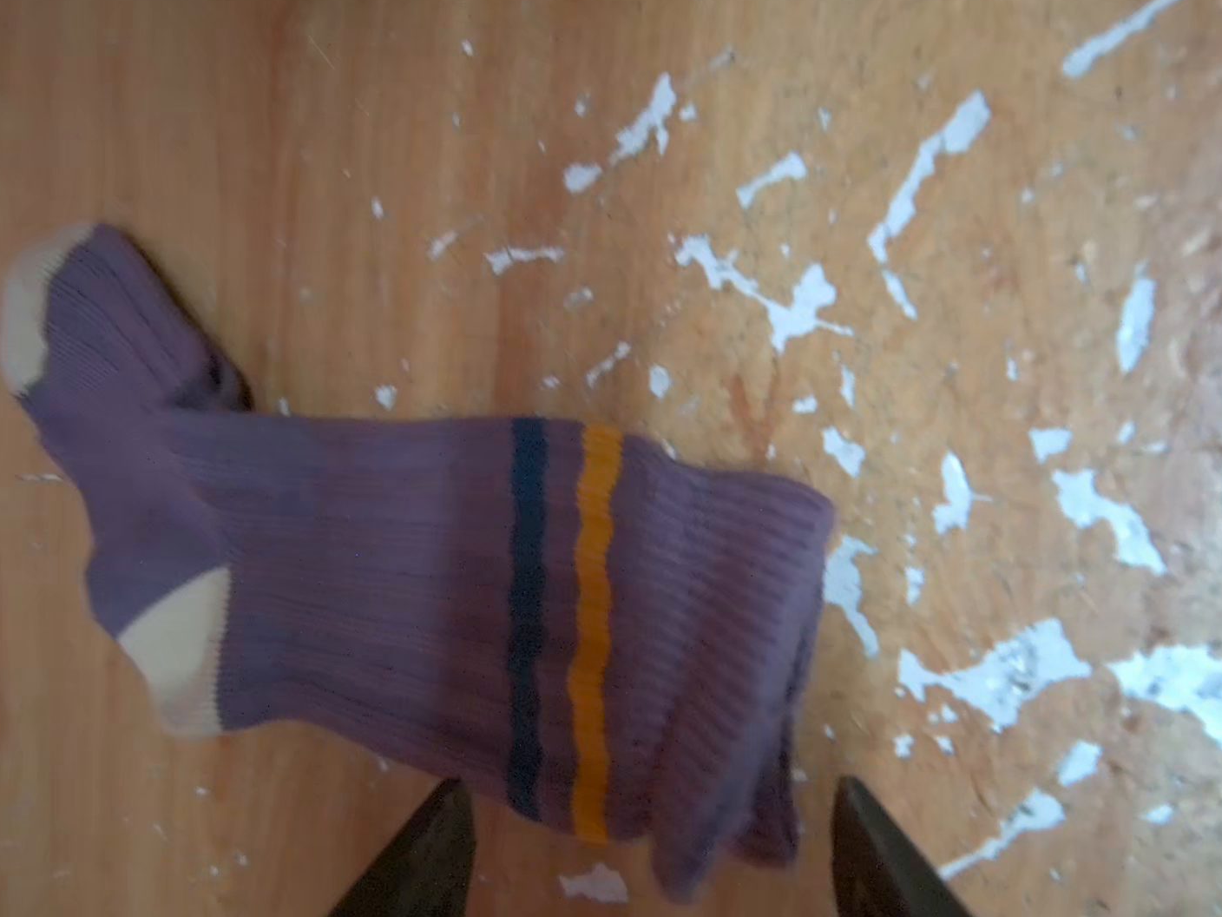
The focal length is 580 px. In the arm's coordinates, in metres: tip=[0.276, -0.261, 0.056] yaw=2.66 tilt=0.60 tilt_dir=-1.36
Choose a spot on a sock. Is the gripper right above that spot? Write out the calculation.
Sock: at (508, 597)
Spot straight below the gripper: (699, 731)
Offset right in the image ≈ -0.051 m
Offset up in the image ≈ 0.022 m
Image right, in the arm's axes = (cos(yaw), sin(yaw)) = (cos(2.66), sin(2.66)) = (-0.886, 0.463)
Image up, in the arm's axes = (-sin(yaw), cos(yaw)) = (-0.463, -0.886)
Move = offset right × image right + offset up × image up = -0.051 × (-0.886, 0.463) + 0.022 × (-0.463, -0.886) = (0.035, -0.043) m
Target = tip + move = (0.276, -0.261) + (0.035, -0.043) = (0.311, -0.304) m
Distance to move = √(0.035² + (-0.043)²) = 0.055 m
Lined up (within 0.02 m)? 0.055 ≥ 0.02, so no
